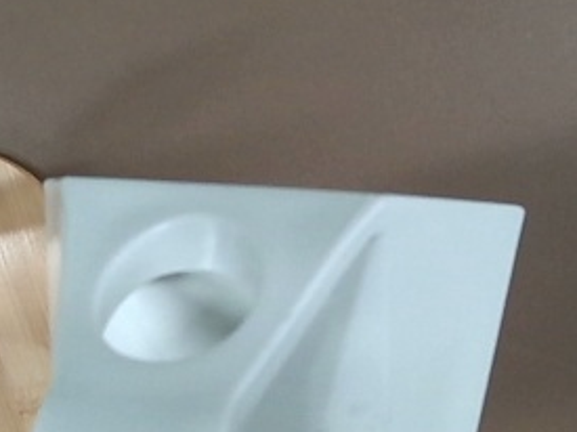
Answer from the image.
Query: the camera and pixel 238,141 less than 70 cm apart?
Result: yes
